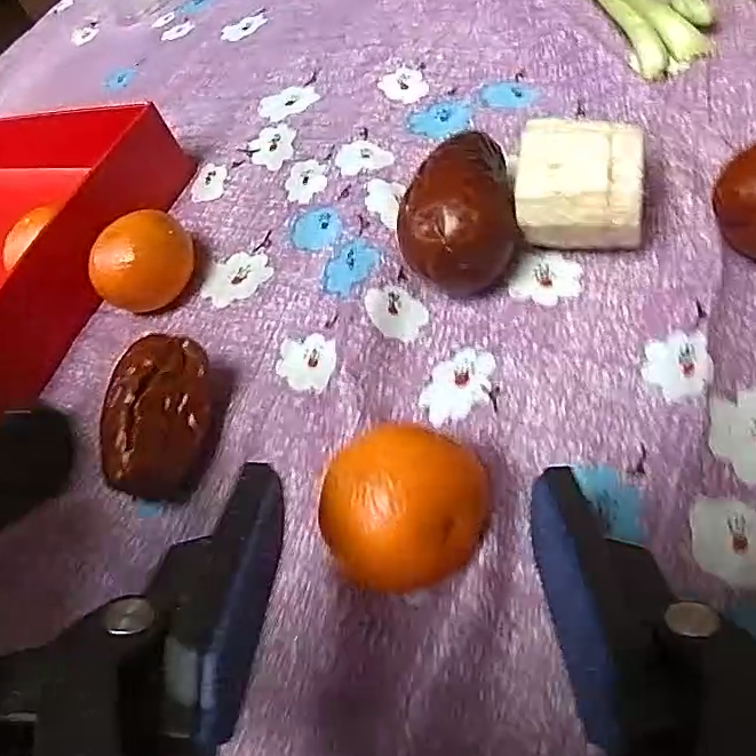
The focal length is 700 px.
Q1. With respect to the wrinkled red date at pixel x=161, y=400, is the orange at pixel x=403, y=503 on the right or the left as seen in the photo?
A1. right

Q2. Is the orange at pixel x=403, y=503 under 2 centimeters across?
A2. no

